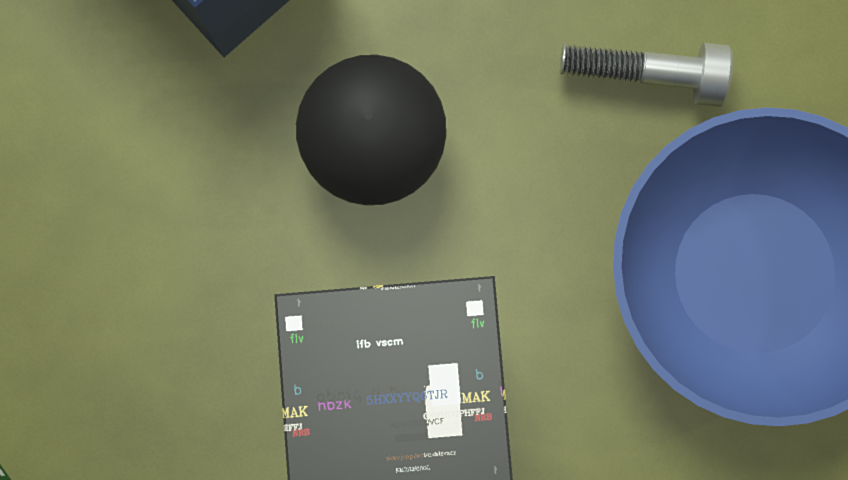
**In this image, is the ball at (371, 129) narrower than 26 millimetres? Yes or no?**
No.

**Now find how far the ball at (371, 129) is from the bowl at (743, 266). Answer in millimetres. Digits only.**
150

**Give me the range from the camera to the bolt at (659, 69). Answer in millimetres. Digits only.**
569

